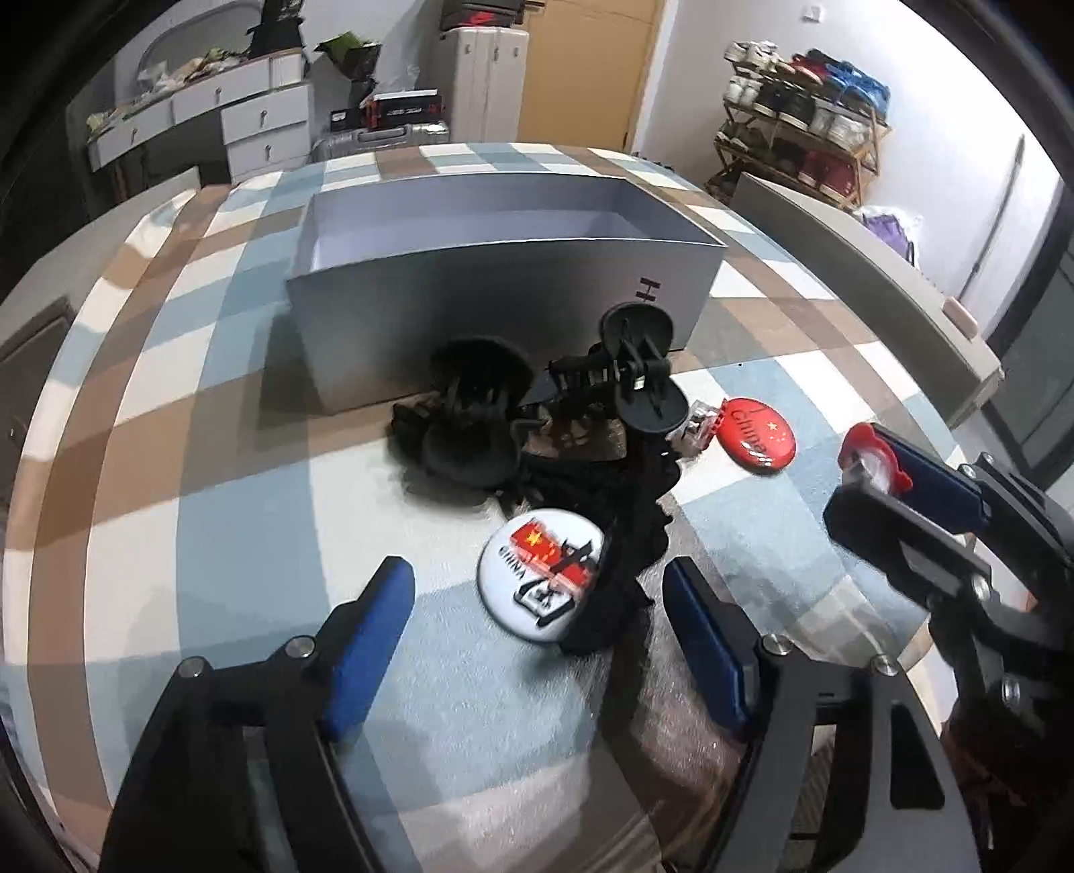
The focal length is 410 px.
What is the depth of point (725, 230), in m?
0.356
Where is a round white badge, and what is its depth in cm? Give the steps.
Position in the image: (542, 579)
Edge pixels: (512, 634), (561, 509)
Span in the image = √((561 - 512)² + (634 - 509)²) = 134 px
Actual span ≈ 4.2 cm
Depth = focal length × actual span / span in the image = 410 × 4.2 / 134 = 12.9 cm
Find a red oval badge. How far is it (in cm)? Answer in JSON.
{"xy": [756, 435], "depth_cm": 16.9}
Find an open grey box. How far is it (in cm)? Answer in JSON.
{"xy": [469, 315], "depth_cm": 14.4}
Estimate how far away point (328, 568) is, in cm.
11.8
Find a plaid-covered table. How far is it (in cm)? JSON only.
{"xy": [222, 537], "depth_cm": 11.6}
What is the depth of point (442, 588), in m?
0.121
